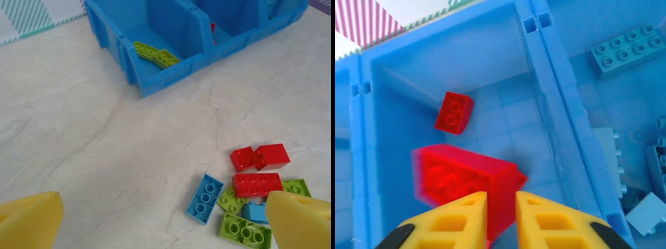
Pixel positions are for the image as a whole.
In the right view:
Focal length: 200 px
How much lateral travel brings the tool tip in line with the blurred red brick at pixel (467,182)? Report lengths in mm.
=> left: 17 mm
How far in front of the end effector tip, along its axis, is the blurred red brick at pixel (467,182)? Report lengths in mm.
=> 13 mm
